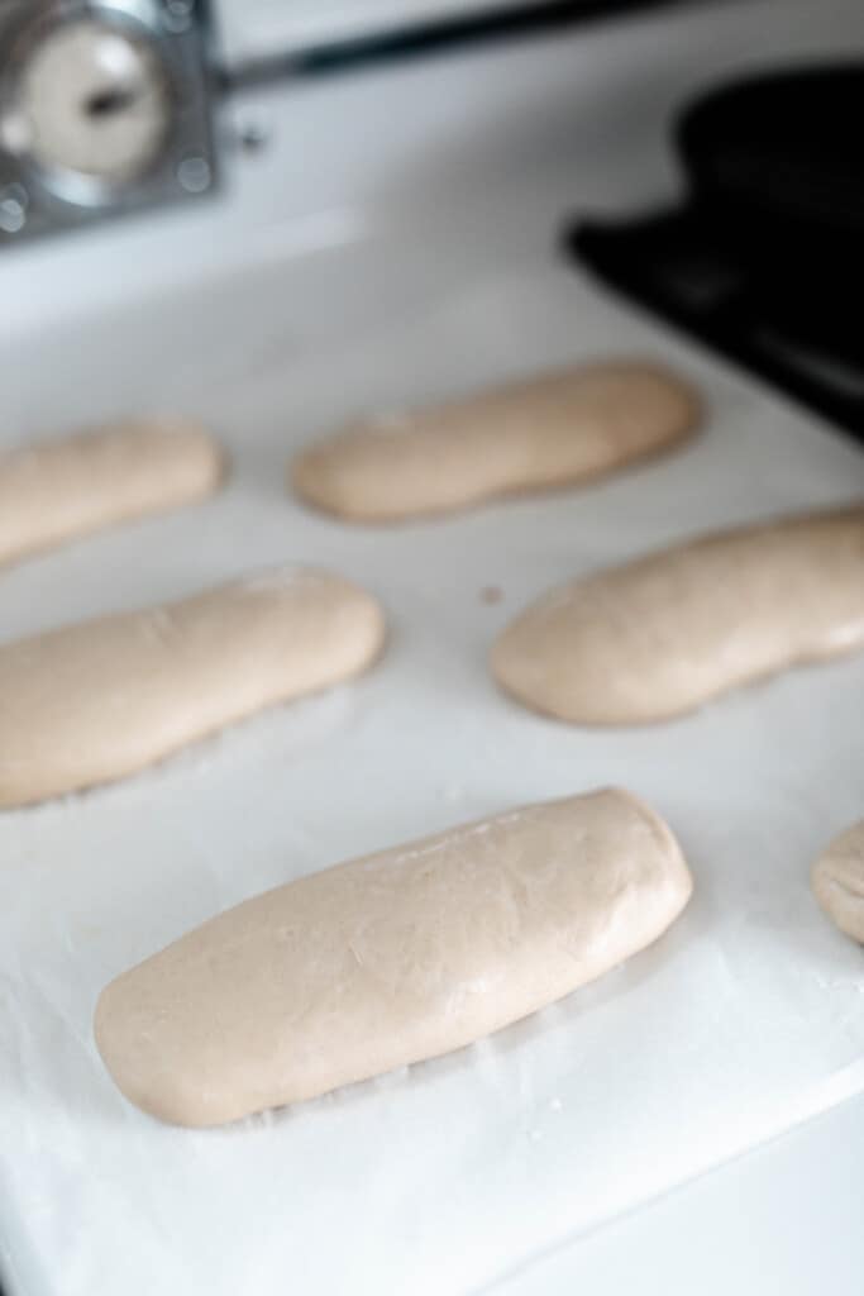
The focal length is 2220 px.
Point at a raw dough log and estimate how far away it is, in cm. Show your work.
Position in the image: (390, 957)
Opposite edges: (110, 1066), (681, 853)
Size in pixels = √((681 − 110)² + (1066 − 853)²) = 609 px
Actual size ≈ 14.0 cm
Depth = focal length × actual size / size in pixels = 2220 × 14.0 / 609 = 51.0 cm
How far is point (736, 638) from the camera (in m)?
0.60
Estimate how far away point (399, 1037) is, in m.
0.50
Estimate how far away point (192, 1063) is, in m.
0.49
